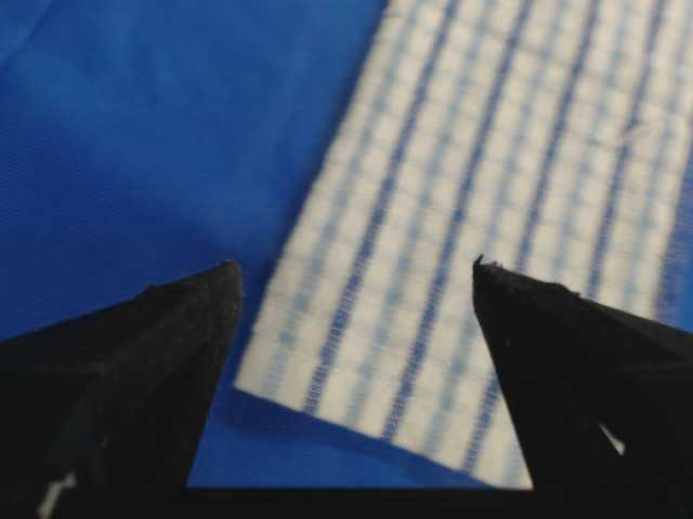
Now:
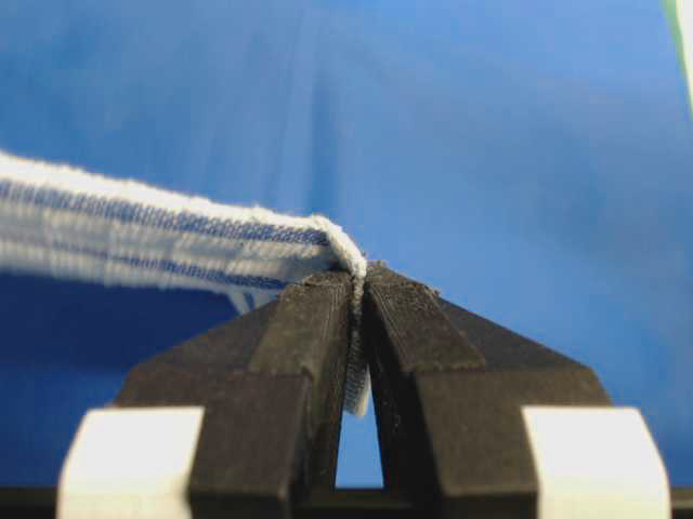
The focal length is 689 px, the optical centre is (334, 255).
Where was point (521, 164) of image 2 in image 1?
out of view
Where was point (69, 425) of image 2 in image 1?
out of view
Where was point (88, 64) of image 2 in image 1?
out of view
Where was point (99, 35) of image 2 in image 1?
out of view
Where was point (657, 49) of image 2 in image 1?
out of view
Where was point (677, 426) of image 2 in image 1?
out of view
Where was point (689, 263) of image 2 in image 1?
out of view
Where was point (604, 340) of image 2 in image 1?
out of view
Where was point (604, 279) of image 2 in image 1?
out of view
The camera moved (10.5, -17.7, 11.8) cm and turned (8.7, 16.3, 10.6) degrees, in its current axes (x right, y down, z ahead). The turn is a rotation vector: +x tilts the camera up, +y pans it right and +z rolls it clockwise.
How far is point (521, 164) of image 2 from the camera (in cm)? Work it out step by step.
Match in image 1: out of view, so can't triangulate
Depth by eye: about 36.8 cm
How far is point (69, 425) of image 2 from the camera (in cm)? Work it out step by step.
Match in image 1: out of view, so can't triangulate
Depth by eye: about 23.0 cm
